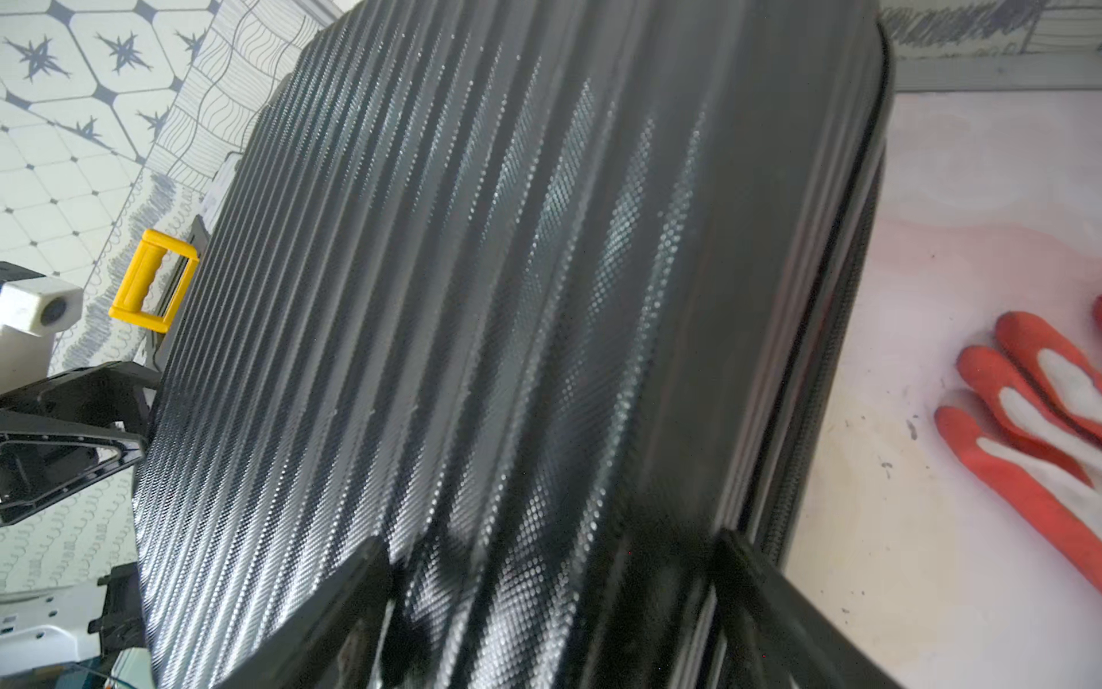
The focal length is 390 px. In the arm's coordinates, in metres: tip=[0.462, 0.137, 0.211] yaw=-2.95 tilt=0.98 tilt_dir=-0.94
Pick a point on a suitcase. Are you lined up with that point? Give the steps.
Suitcase: pixel (514, 314)
Spot straight below the gripper: (547, 559)
Error right in the picture ≈ 0.005 m (as if seen from straight overhead; perspective puts the point's pixel left of the landing spot)
Error up in the picture ≈ 0.051 m
Picture right, in the arm's axes = (cos(yaw), sin(yaw)) = (cos(-2.95), sin(-2.95)) = (-0.982, -0.190)
Picture up, in the arm's axes = (-sin(yaw), cos(yaw)) = (0.190, -0.982)
Move = error right × picture right + error up × picture up = 0.005 × (-0.982, -0.190) + 0.051 × (0.190, -0.982) = (0.005, -0.051) m
New position = tip + move = (0.462, 0.137) + (0.005, -0.051) = (0.467, 0.086) m
Distance to move = √(0.005² + (-0.051)²) = 0.051 m
Lined up (within 0.02 m)? 0.051 ≥ 0.02, so no
